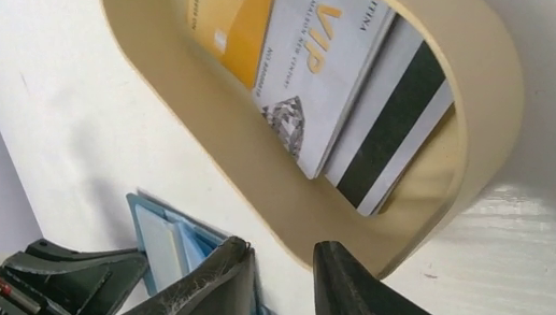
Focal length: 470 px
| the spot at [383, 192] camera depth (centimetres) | 17.5 |
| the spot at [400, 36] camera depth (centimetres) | 14.7 |
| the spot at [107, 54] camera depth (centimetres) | 34.9 |
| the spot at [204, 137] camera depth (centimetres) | 20.2 |
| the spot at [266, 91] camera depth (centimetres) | 20.6 |
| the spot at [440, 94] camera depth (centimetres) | 14.5 |
